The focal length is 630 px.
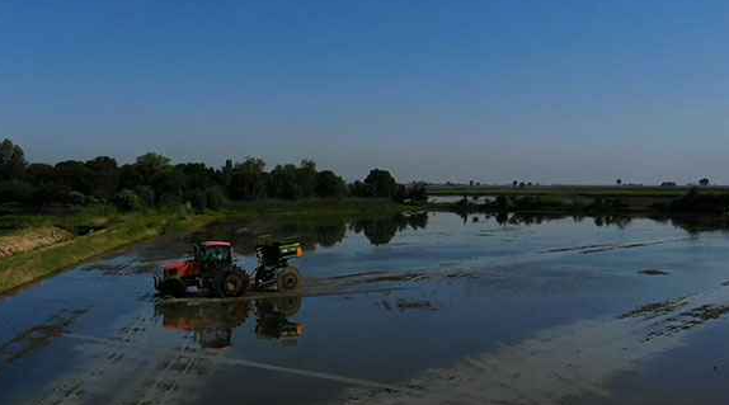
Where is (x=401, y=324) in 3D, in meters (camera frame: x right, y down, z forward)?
(1.07, 3.53, 18.40)

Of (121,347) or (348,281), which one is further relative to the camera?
(348,281)

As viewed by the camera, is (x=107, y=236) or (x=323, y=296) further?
(x=107, y=236)

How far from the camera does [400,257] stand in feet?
116

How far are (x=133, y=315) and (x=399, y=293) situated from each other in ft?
31.0

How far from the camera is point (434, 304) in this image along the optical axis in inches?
850

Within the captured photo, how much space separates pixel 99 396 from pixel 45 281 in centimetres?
1613

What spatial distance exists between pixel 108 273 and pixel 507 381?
20573 millimetres

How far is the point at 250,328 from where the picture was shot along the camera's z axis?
1761 cm

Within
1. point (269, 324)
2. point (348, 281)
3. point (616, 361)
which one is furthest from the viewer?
point (348, 281)

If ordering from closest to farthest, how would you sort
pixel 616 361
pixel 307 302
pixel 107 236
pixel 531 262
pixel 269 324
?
pixel 616 361 → pixel 269 324 → pixel 307 302 → pixel 531 262 → pixel 107 236

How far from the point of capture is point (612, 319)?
19.5 m

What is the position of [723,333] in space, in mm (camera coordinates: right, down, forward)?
(9814, 3595, 17963)

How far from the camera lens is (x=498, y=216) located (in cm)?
8087

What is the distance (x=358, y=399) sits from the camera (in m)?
11.9

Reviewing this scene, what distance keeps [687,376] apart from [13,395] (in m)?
13.7

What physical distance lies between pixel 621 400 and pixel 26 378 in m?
11.9

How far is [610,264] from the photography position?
33.1m

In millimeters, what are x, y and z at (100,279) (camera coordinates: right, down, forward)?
(-11076, 3263, 26003)

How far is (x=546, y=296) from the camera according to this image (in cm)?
2346

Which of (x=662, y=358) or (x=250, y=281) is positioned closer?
(x=662, y=358)

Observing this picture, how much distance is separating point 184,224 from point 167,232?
287 inches

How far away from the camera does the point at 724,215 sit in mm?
79111
